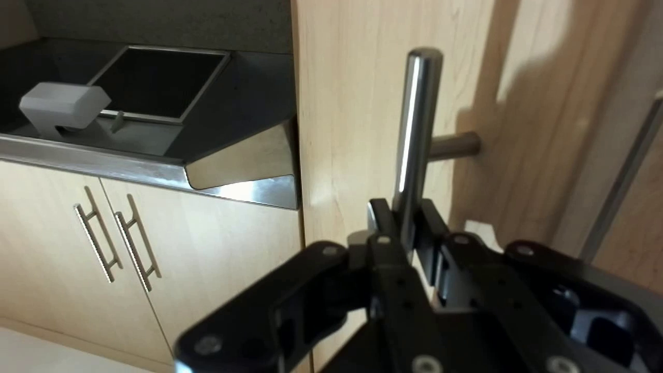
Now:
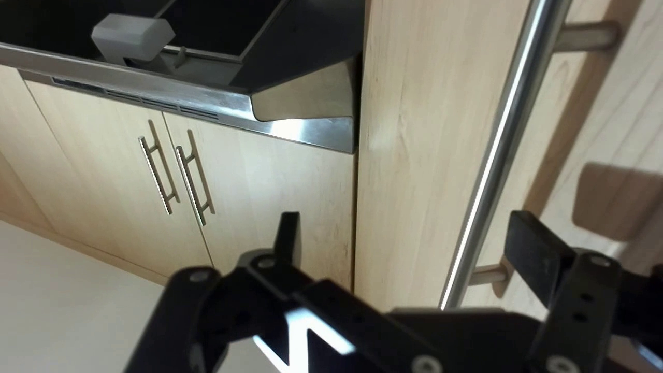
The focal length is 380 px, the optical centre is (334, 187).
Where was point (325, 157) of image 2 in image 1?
[270, 214]
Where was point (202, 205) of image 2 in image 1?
[146, 270]
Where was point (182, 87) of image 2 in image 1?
[114, 160]
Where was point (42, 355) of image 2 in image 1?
out of view
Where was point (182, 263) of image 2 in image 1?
[127, 332]
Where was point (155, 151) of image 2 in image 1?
[93, 218]
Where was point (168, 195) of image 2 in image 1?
[109, 261]
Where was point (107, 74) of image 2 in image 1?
[34, 150]
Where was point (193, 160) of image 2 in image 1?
[135, 225]
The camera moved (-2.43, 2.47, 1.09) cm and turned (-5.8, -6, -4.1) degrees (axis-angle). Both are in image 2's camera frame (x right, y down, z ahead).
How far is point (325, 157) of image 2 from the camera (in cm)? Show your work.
Match in image 1: (270, 214)
Lens distortion: small
Without the rotation = (270, 214) rotated by (5.8, 6, 4.1) degrees = (310, 172)
Shift in x = 310 - 325 = -15 px
Pixels from centre = 310 - 334 = -24 px
Depth = (focal length * move right - pixels from centre * move ahead) / shift = (380 * (-2.43) - (-24) * 1.09) / (-15) = (-923.4 - (-26.16)) / (-15) = -897.24 / (-15) = 59.8 cm
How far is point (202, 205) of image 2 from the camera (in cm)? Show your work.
Match in image 1: (146, 270)
Lens distortion: small
Without the rotation = (146, 270) rotated by (5.8, 6, 4.1) degrees = (192, 216)
Shift in y = 216 - 205 = 11 px
Pixels from centre = 216 - 187 = 29 px
Depth = (focal length * move down - pixels from centre * move ahead) / shift = (380 * 2.47 - 29 * 1.09) / 11 = (938.6 - 31.61) / 11 = 906.99 / 11 = 82.5 cm
